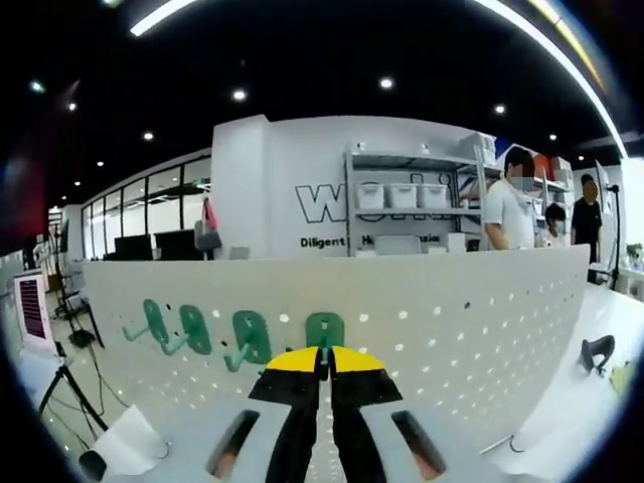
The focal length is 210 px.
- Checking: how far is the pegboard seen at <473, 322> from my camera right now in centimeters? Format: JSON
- {"estimate_cm": 13}
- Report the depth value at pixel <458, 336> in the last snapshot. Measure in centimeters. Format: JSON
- {"estimate_cm": 13}
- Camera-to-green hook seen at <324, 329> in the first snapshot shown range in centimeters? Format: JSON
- {"estimate_cm": 13}
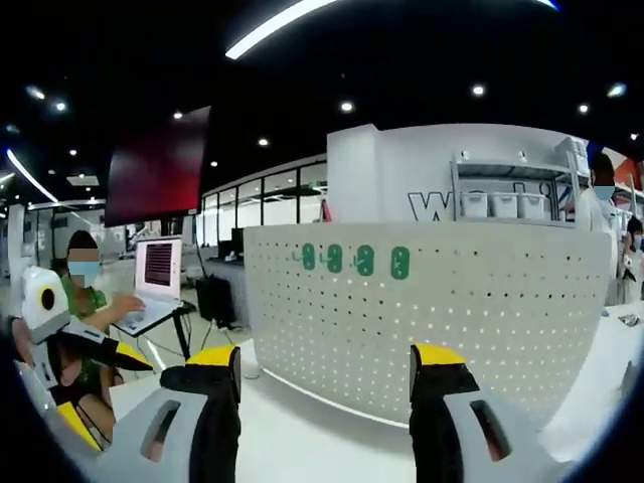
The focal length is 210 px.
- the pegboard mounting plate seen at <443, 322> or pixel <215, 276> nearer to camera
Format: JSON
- {"estimate": "pegboard mounting plate seen at <443, 322>"}
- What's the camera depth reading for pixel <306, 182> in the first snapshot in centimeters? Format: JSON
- {"estimate_cm": 247}
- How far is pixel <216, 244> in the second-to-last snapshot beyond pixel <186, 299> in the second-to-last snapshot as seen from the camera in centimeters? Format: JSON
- {"estimate_cm": 209}
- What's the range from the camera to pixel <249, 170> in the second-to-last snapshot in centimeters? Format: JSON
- {"estimate_cm": 223}
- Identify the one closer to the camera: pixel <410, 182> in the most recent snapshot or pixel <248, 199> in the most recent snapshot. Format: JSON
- {"estimate": "pixel <410, 182> in the most recent snapshot"}
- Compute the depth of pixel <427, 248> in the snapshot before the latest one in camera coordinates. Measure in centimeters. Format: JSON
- {"estimate_cm": 212}
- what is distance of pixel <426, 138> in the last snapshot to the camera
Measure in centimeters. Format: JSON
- {"estimate_cm": 226}
